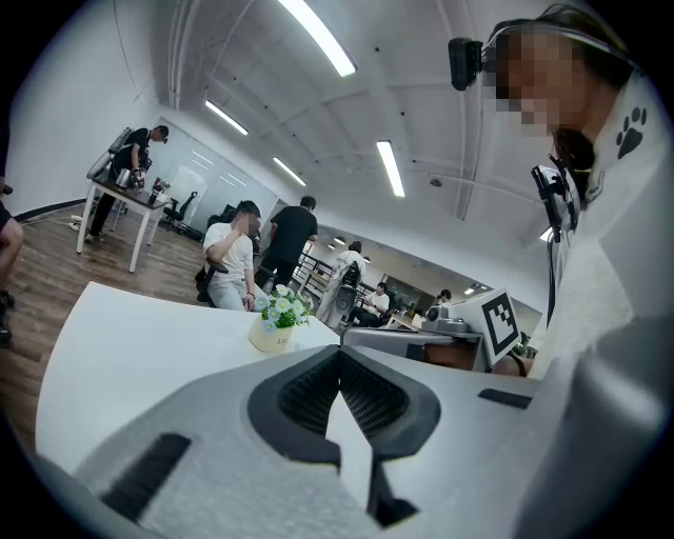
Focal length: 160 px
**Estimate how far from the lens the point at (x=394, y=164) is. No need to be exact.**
203 cm

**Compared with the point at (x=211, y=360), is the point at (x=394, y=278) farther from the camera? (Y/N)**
Y

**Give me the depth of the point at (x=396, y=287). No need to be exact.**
458 cm

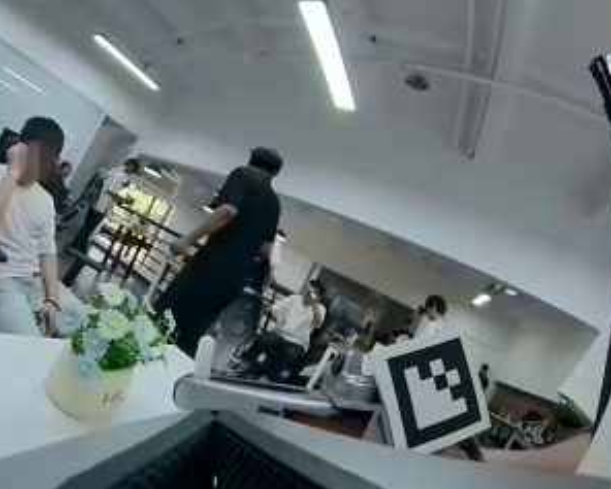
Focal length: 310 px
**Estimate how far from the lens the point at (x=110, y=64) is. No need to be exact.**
423 cm

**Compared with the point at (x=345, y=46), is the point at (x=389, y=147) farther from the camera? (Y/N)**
Y

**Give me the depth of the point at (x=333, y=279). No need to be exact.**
490 cm

